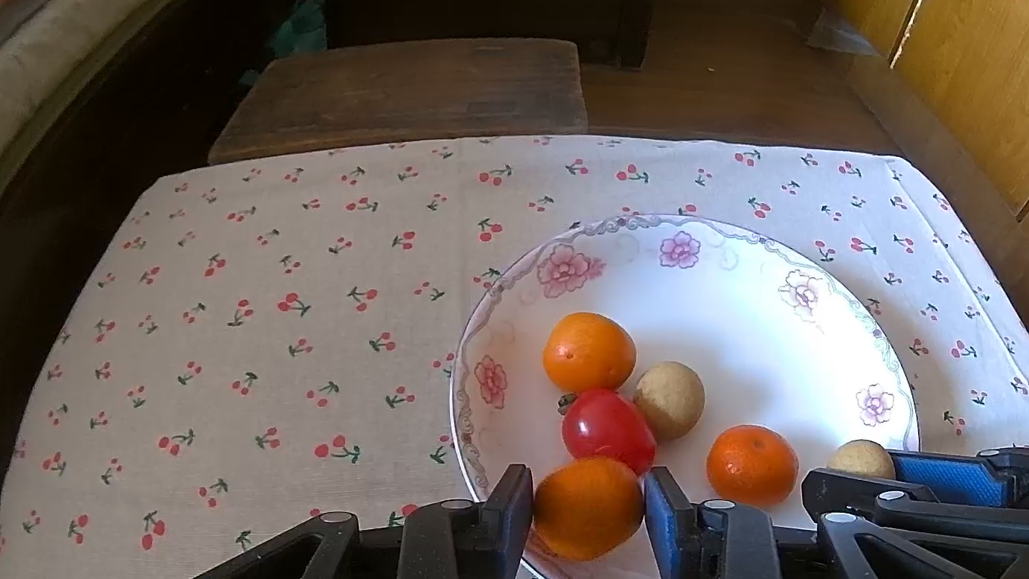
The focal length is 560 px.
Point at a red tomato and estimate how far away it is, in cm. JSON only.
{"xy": [607, 431], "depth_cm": 19.4}
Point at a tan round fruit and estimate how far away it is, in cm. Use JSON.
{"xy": [670, 401], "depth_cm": 21.0}
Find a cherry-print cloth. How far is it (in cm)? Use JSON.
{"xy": [261, 310], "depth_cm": 24.7}
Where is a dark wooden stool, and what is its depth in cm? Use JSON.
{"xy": [402, 94], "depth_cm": 36.6}
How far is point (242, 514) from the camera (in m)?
0.19
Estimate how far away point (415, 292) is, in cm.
26.6
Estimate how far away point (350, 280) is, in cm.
26.6
